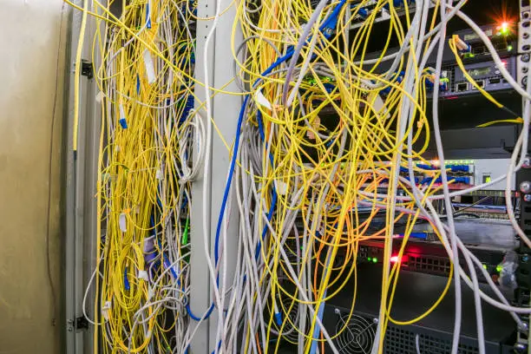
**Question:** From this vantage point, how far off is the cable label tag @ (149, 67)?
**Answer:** 59.4 centimetres

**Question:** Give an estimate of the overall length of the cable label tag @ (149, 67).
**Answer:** 4.5 centimetres

